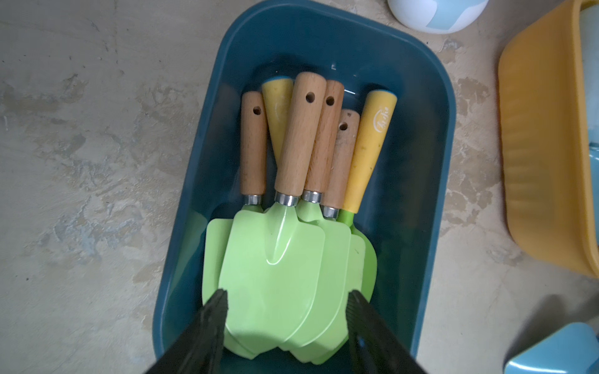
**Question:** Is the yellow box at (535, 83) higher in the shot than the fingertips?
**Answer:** Yes.

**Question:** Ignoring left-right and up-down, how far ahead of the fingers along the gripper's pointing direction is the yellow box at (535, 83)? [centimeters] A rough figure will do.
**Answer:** Looks like 14 centimeters.

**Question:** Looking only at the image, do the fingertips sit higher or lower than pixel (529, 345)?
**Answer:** In the image, the fingertips appear higher than pixel (529, 345).

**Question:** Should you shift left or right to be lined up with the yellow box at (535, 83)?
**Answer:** Going by the photo, right.

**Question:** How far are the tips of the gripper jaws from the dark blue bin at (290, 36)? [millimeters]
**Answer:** The gap is 163 millimeters.

